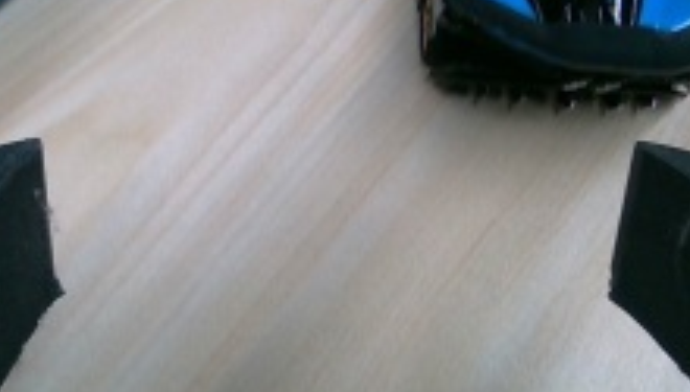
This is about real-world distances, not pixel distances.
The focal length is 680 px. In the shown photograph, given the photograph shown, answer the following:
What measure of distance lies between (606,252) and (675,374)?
26mm

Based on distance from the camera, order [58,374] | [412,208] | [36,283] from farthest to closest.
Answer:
[412,208] → [58,374] → [36,283]

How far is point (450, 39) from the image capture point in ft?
0.49

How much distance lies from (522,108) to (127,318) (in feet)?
0.34

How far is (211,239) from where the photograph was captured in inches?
5.69

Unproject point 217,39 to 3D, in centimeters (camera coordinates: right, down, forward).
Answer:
(-3.3, -4.1, 17.2)

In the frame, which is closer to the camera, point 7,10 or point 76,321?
point 76,321

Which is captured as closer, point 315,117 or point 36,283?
point 36,283

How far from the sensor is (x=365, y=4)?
0.596 feet

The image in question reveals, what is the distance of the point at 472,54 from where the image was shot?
153mm

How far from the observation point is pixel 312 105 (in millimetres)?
164

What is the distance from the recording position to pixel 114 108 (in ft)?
0.52

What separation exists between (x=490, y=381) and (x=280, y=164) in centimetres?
6.2

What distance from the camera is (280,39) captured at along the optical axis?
0.17m

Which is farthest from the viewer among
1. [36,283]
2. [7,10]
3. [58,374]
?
[7,10]

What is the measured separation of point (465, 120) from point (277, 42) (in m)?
0.05

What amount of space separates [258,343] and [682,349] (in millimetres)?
74

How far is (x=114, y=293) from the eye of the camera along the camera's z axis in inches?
5.41

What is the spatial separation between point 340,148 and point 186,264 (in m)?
0.04

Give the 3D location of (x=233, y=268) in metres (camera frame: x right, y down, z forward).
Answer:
(-0.023, 0.015, 0.142)

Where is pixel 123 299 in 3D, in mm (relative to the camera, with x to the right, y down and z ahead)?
(-45, 21, 137)

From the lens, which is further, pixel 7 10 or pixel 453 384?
pixel 7 10

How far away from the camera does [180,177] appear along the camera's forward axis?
5.96 inches
